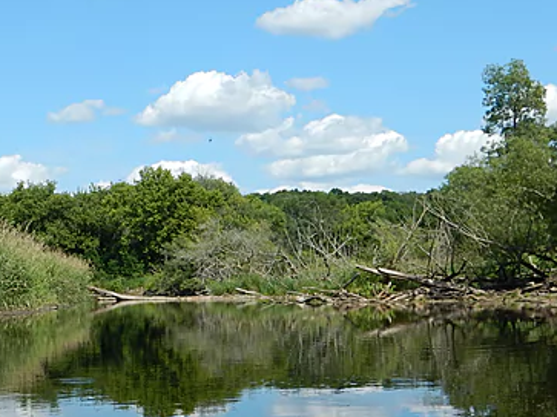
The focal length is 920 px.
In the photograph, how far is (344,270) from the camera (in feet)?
110

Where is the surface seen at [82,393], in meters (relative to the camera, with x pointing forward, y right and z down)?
(10.05, -2.21, 2.09)

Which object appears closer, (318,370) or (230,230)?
(318,370)

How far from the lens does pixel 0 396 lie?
376 inches

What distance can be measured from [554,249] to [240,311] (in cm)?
1023

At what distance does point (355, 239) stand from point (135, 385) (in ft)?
92.4

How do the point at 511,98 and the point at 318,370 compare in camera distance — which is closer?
the point at 318,370

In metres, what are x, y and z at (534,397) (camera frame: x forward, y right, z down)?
(9.90, 2.63, 1.99)

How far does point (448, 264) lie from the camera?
1260 inches

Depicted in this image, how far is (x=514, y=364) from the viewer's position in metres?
13.0

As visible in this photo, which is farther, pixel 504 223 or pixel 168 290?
pixel 168 290

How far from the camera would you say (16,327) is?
20.7 metres

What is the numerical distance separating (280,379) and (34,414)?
13.3ft

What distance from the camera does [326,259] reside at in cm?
3517

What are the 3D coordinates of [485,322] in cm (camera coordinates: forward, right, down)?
(2200, 471, 269)

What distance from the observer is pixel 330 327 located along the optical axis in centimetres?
2196

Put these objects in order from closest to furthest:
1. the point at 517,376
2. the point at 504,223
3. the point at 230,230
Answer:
the point at 517,376 → the point at 504,223 → the point at 230,230

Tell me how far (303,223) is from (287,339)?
125 feet

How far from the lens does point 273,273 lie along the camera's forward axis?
38947 millimetres

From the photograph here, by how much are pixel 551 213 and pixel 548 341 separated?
14899mm

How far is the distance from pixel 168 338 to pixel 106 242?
33.6 m

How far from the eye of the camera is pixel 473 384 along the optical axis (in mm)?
11016

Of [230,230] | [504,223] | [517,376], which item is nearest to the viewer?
[517,376]
